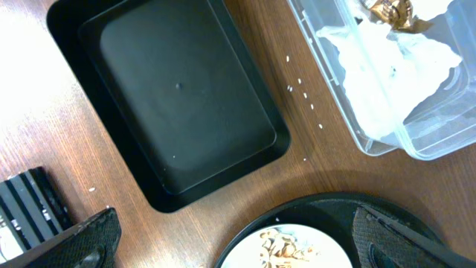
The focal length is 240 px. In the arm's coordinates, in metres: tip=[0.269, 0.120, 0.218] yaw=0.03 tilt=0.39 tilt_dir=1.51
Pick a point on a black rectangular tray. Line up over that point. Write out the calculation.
Black rectangular tray: at (156, 53)
Going straight down, the gripper lands at: (231, 148)
Offset right in the picture ~ -0.097 m
Offset up in the picture ~ 0.122 m
Picture right, in the arm's axes = (cos(yaw), sin(yaw)) = (cos(0.03), sin(0.03)) = (1.000, 0.030)
Picture up, in the arm's axes = (-sin(yaw), cos(yaw)) = (-0.030, 1.000)
Move = offset right * picture right + offset up * picture up = -0.097 * (1.000, 0.030) + 0.122 * (-0.030, 1.000) = (-0.101, 0.119) m
Goal = tip + move = (0.269, 0.120) + (-0.101, 0.119) = (0.168, 0.239) m
Length of the move = sqrt((-0.101)**2 + 0.119**2) = 0.156 m
Lined up before the move (within 0.02 m)? 0.156 >= 0.02, so no
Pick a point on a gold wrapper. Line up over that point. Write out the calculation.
Gold wrapper: at (399, 13)
Going straight down, the gripper lands at: (231, 148)
Offset right in the picture ~ 0.202 m
Offset up in the picture ~ 0.170 m
Picture right, in the arm's axes = (cos(yaw), sin(yaw)) = (cos(0.03), sin(0.03)) = (1.000, 0.030)
Picture up, in the arm's axes = (-sin(yaw), cos(yaw)) = (-0.030, 1.000)
Move = offset right * picture right + offset up * picture up = 0.202 * (1.000, 0.030) + 0.170 * (-0.030, 1.000) = (0.197, 0.176) m
Goal = tip + move = (0.269, 0.120) + (0.197, 0.176) = (0.466, 0.296) m
Length of the move = sqrt(0.197**2 + 0.176**2) = 0.264 m
Lined up before the move (within 0.02 m)? 0.264 >= 0.02, so no
